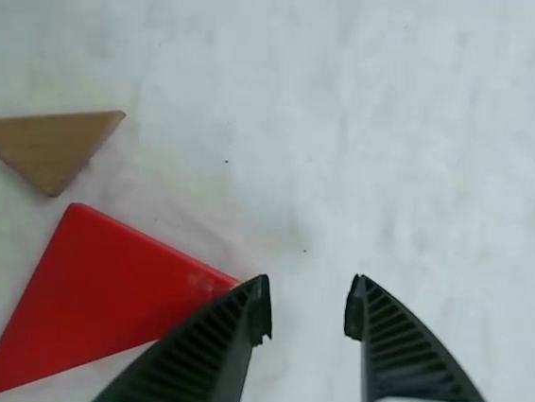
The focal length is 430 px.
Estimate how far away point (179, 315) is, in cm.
14.5
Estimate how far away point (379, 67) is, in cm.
15.7
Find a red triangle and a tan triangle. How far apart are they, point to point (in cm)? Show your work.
Red triangle: at (103, 284), depth ≈ 14.3 cm
Tan triangle: at (49, 141), depth ≈ 14.5 cm
Difference across the image ≈ 5.1 cm
Depth difference = 14.5 - 14.3 = 0.2 cm
Distance = sqrt(difference across the image^2 + depth difference^2) = sqrt(5.1^2 + 0.2^2) = 5.1 cm
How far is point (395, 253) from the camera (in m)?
0.16
